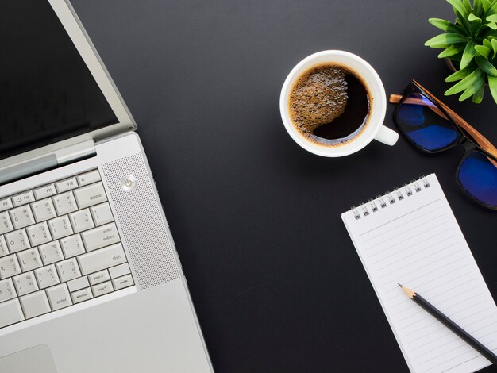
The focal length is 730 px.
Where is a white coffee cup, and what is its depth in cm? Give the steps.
Pixel: (375, 108)
Edges: (292, 70), (394, 143)
Span in pixels = sqrt((394 - 292)^2 + (143 - 70)^2) = 125 px
True span ≈ 9.8 cm
Depth = focal length * true span / span in pixels = 730 * 9.8 / 125 = 57.2 cm
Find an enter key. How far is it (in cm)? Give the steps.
Pixel: (100, 236)
Edges: (83, 242), (117, 232)
Span in pixels = sqrt((117 - 83)^2 + (242 - 232)^2) = 35 px
True span ≈ 2.7 cm
Depth = focal length * true span / span in pixels = 730 * 2.7 / 35 = 56.3 cm
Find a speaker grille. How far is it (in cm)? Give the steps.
Pixel: (141, 221)
Edges: (122, 158), (160, 282)
Span in pixels = sqrt((160 - 122)^2 + (282 - 158)^2) = 130 px
True span ≈ 10.2 cm
Depth = focal length * true span / span in pixels = 730 * 10.2 / 130 = 57.3 cm
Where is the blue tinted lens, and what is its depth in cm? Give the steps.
Pixel: (425, 123)
Edges: (401, 103), (450, 144)
Span in pixels = sqrt((450 - 401)^2 + (144 - 103)^2) = 64 px
True span ≈ 5.4 cm
Depth = focal length * true span / span in pixels = 730 * 5.4 / 64 = 61.6 cm
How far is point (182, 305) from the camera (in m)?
0.580
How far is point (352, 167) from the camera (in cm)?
61.7
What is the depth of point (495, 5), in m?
0.533
